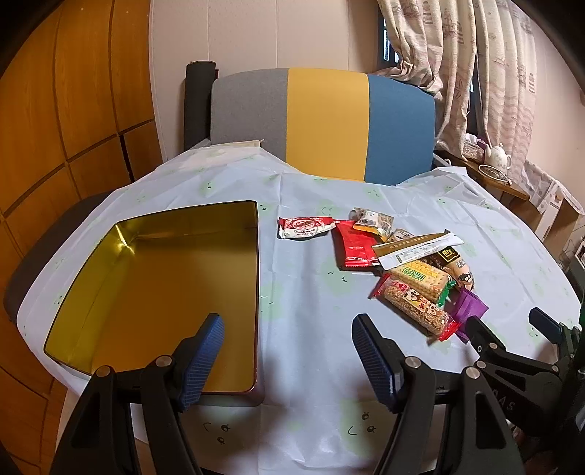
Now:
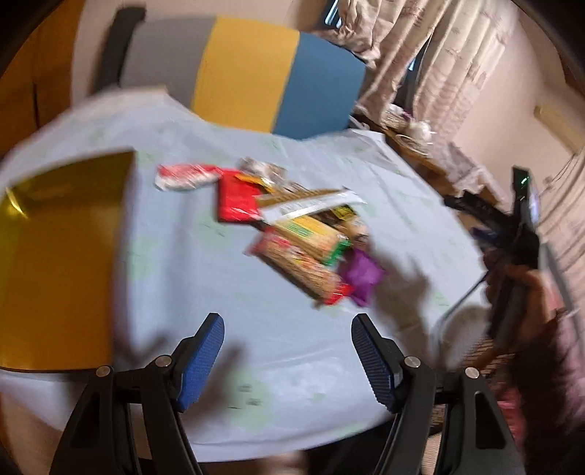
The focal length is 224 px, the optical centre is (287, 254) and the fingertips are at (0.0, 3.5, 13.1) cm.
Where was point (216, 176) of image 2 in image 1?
[332, 226]
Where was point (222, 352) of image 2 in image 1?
[348, 384]
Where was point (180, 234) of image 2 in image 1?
[307, 280]
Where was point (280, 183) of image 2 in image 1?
[390, 231]
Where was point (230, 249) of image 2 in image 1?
[355, 294]
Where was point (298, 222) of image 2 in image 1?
[411, 266]
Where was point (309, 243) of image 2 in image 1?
[423, 285]
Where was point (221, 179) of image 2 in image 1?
[338, 230]
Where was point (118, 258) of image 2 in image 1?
[258, 303]
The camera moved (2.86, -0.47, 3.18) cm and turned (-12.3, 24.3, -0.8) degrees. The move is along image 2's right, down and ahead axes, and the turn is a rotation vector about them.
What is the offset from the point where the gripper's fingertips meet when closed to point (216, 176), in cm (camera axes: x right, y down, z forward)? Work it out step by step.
Match in image 1: (332, 226)
Lens distortion: too large to triangulate
Depth by eye: about 29.0 cm
Right of the camera: about -10.0 cm
Down from the camera: about -11.0 cm
Offset = (right, down, depth) - fingertips = (-10.0, -11.0, 29.0) - (0.0, 3.5, 13.1) = (-10.0, -14.5, 15.9) cm
If I closed now, would that point be between the fingertips? no
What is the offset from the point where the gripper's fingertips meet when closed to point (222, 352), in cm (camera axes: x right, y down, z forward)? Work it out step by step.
Match in image 1: (348, 384)
Lens distortion: too large to triangulate
Depth by eye: about 17.3 cm
Right of the camera: about -5.6 cm
Down from the camera: about 8.4 cm
Offset = (right, down, depth) - fingertips = (-5.6, 8.4, 17.3) - (0.0, 3.5, 13.1) = (-5.6, 4.9, 4.2) cm
If I closed now, would that point be between the fingertips? no
